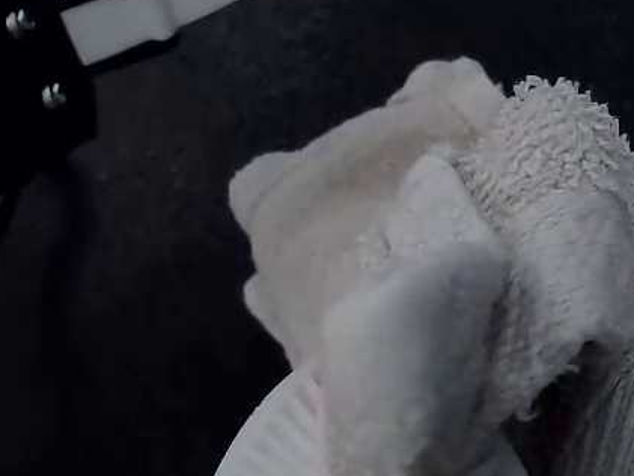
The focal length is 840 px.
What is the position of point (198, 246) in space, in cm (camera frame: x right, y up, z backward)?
(-4.1, -0.3, -28.3)

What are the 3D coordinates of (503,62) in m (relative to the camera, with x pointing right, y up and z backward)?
(0.055, 0.052, -0.239)

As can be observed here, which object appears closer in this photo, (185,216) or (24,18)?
(24,18)

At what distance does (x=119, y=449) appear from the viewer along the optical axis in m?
0.266

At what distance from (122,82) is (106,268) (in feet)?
0.315

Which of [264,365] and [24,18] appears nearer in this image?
[24,18]

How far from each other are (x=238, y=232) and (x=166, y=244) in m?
0.034

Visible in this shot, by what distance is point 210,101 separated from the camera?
314mm

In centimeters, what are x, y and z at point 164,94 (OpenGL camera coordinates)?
(-6.3, 5.9, -33.5)

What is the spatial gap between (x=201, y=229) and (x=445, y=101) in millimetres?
127

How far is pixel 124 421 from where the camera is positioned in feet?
0.888

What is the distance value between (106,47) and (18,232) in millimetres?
224

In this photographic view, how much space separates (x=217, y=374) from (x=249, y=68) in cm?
11.9

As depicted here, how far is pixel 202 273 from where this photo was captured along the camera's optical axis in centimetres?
27.6

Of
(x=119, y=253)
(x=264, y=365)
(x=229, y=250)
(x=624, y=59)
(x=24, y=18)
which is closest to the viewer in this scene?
(x=24, y=18)

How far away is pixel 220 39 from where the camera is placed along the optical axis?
0.328m

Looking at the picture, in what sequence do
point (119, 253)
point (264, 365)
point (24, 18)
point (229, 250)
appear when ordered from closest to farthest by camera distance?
point (24, 18), point (264, 365), point (229, 250), point (119, 253)

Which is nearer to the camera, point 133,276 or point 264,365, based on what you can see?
point 264,365

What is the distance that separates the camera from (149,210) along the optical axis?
1.011ft

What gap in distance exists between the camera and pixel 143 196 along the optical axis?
1.029ft

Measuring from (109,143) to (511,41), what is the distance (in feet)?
0.596

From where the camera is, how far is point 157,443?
258mm

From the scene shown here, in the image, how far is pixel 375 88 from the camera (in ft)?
0.869
